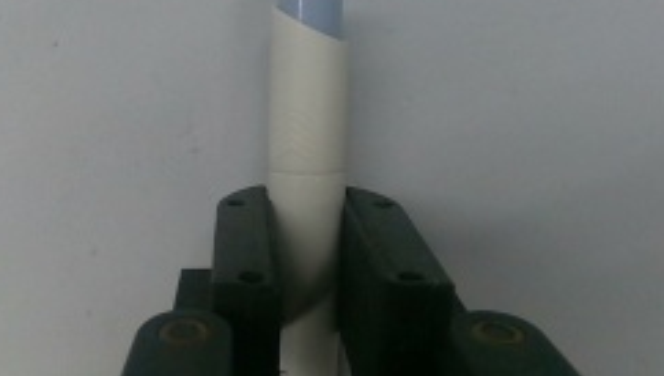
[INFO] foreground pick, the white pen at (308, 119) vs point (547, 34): The white pen at (308, 119)
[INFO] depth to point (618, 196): 119 millimetres
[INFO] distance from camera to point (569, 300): 121 millimetres
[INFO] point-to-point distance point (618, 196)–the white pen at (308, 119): 65 millimetres
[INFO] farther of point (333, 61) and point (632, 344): Point (632, 344)
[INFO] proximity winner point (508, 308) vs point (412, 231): Point (412, 231)
